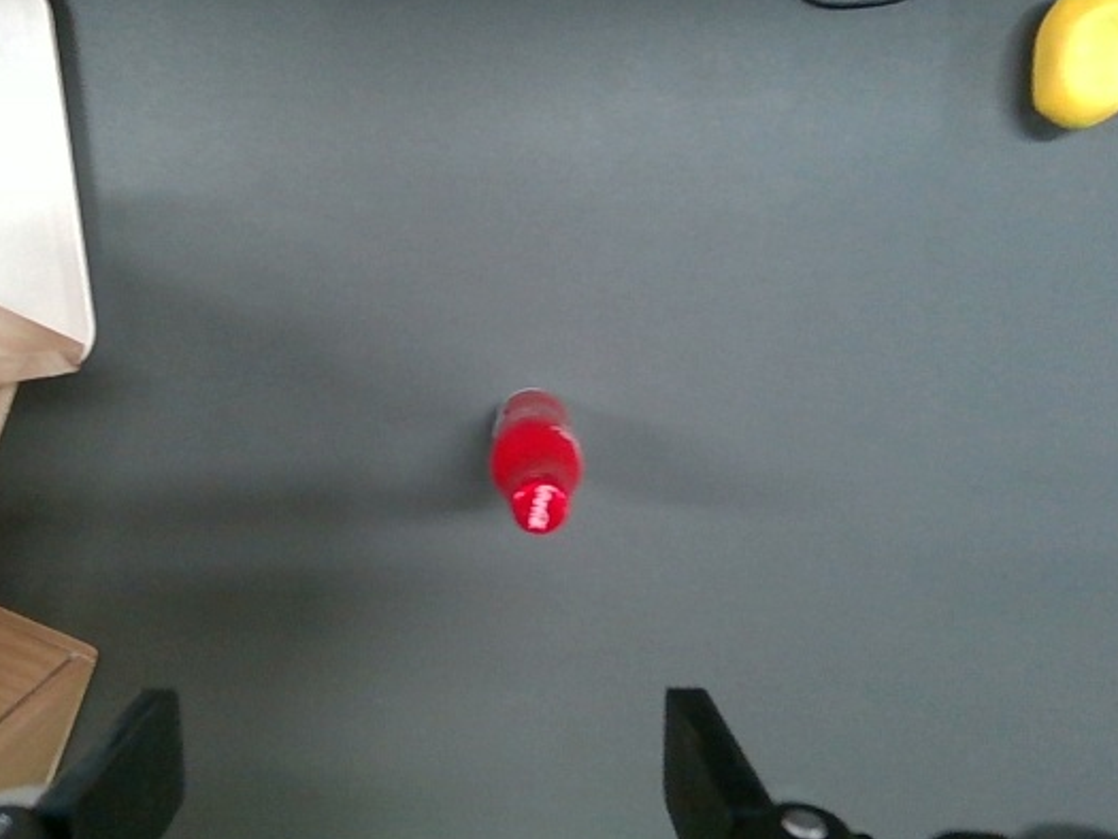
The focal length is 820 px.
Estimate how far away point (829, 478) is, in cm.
57.6
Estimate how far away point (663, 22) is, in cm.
52.0
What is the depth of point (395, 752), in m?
0.638
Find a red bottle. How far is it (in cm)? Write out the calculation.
Location: (537, 458)
Endpoints: (490, 462), (580, 462)
Size in the image = 580 - 490 = 90 px
Real size ≈ 5.0 cm
Depth = focal length * real size / size in the image = 820 * 5.0 / 90 = 45.6 cm
